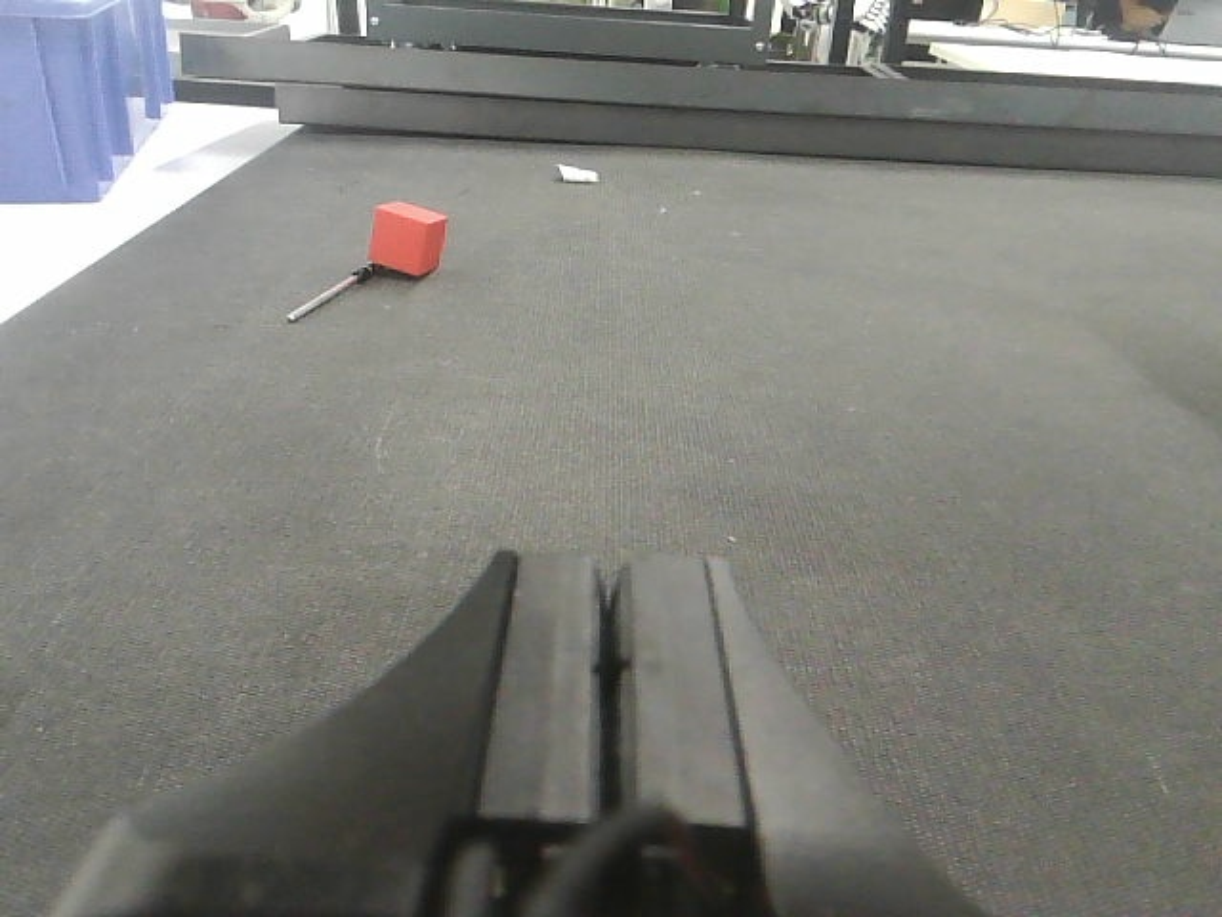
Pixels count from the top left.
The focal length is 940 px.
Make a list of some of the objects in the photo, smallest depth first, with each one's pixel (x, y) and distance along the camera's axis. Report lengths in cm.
1. red cube: [405, 237], 58.5 cm
2. blue plastic bin: [84, 83], 74.7 cm

